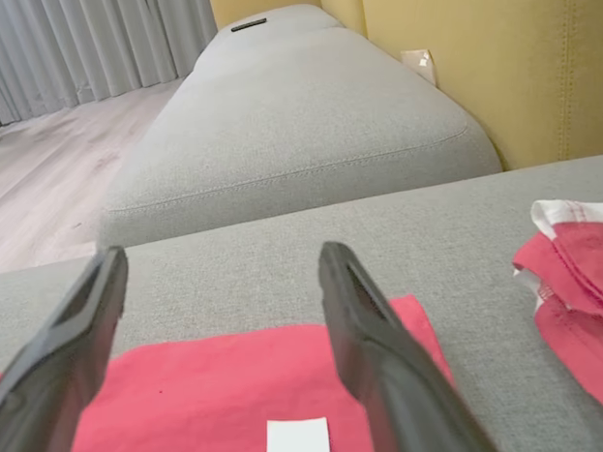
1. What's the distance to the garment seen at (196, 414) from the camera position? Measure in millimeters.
212 millimeters
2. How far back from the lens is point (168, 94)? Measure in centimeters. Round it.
315 centimeters
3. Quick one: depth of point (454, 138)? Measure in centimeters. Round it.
64 centimeters
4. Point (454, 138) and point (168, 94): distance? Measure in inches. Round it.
112 inches
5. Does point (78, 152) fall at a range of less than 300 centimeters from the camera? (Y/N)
Y
